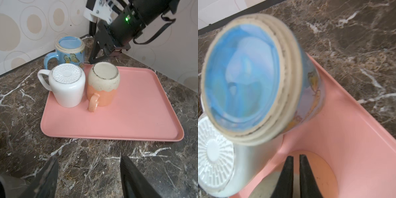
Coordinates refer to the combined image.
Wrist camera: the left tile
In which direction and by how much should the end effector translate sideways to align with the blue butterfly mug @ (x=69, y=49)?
Lining my fingers up with the blue butterfly mug @ (x=69, y=49) takes a sideways move of 1.9 inches left.
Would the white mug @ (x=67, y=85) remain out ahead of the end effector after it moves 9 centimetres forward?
Yes.
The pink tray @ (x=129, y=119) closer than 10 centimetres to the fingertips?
No.
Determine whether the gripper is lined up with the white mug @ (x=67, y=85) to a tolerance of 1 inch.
No.
